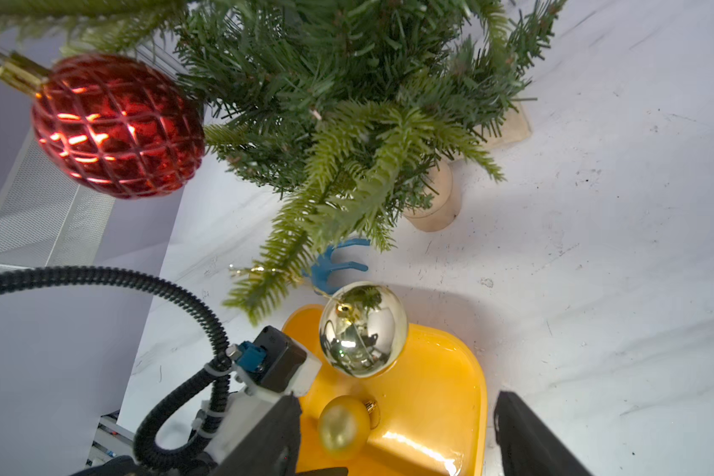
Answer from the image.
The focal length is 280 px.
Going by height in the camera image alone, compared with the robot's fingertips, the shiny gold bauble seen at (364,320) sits higher.
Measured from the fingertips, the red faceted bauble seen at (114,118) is 6.2 inches away.
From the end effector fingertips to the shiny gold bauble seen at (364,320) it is 3.7 inches.
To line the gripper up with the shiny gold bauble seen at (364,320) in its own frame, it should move 0.8 inches left and 1.4 inches down.
